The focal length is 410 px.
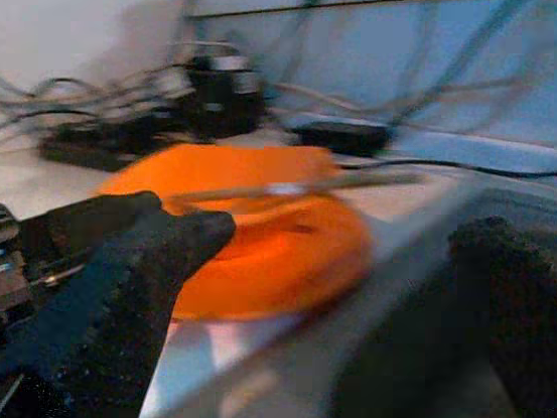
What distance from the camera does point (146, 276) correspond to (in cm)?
7.5

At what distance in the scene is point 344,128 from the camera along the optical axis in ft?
1.88

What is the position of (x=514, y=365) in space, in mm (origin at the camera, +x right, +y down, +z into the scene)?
(46, 31, 78)

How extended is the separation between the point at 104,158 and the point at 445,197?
16.89 inches

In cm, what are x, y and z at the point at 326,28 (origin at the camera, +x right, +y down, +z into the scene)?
(7.0, -26.1, 57.1)

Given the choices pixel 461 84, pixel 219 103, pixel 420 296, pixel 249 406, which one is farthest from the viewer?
pixel 219 103

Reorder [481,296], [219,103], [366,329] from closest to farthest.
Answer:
[481,296] → [366,329] → [219,103]

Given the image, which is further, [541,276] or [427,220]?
[427,220]

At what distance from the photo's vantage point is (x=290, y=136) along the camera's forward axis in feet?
2.10

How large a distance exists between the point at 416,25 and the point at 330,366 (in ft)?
1.36

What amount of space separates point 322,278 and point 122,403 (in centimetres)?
23.6

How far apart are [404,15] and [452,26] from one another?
0.07 m

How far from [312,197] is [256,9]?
51.6cm

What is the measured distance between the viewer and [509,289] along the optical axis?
7.8 centimetres

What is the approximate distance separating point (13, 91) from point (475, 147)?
68.2 centimetres

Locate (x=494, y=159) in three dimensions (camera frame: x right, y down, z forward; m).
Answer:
(0.254, -0.058, 0.463)

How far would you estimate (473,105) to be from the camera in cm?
46.2

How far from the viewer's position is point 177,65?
2.218ft

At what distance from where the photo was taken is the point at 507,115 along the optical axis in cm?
44.2

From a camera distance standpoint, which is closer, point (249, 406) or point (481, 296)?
point (481, 296)

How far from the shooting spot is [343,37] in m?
0.55

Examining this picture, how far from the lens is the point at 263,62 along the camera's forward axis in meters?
0.70
